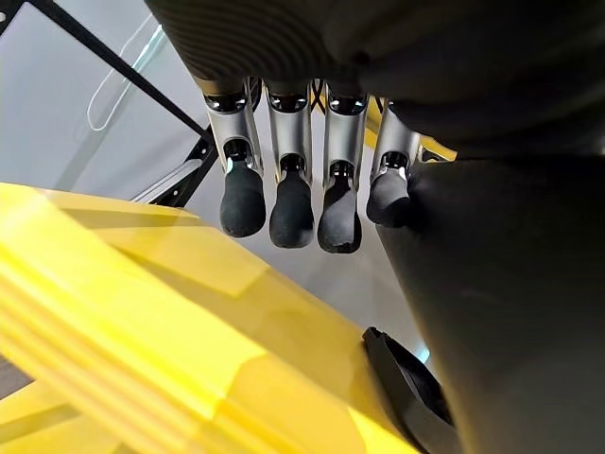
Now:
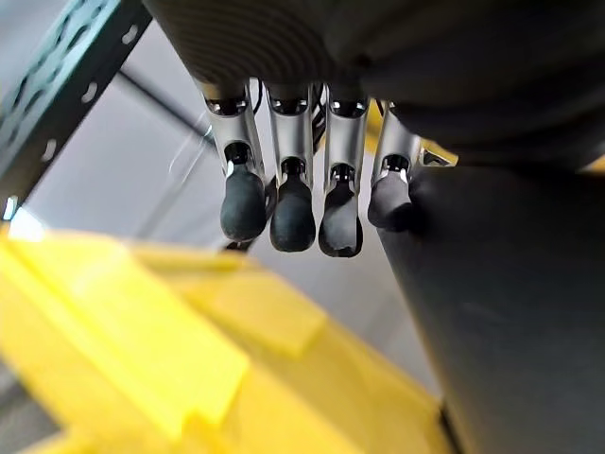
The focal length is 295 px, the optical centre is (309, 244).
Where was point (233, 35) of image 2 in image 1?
on the gripper
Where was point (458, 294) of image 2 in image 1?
on the gripper
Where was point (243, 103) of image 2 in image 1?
on the gripper
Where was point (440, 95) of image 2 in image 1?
on the gripper
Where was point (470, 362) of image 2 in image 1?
on the gripper
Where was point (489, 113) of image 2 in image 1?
on the gripper
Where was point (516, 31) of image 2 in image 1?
on the gripper
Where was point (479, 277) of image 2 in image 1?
on the gripper
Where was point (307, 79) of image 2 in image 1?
on the gripper
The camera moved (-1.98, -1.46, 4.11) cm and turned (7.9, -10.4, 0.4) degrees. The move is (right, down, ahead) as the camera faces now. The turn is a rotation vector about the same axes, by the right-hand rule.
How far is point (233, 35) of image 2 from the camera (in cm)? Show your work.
Same point in image 1: it moves with the camera, so can't triangulate
Depth by eye ≈ 7.2 cm
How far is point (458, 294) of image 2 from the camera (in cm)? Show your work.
Same point in image 1: it moves with the camera, so can't triangulate
Depth by eye ≈ 8.0 cm
